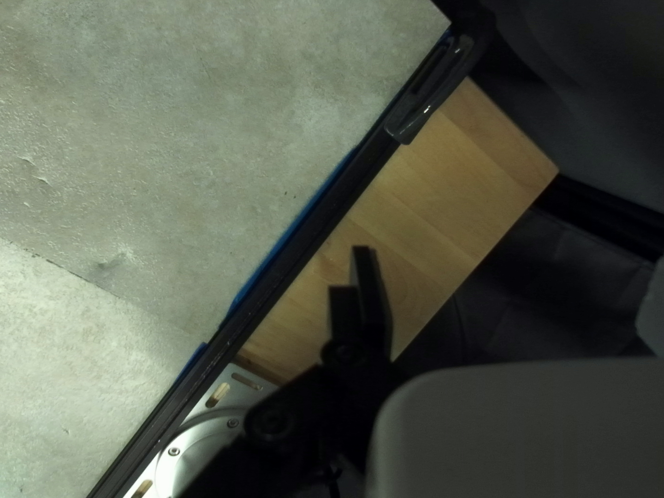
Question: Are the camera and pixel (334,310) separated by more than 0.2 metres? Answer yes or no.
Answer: No

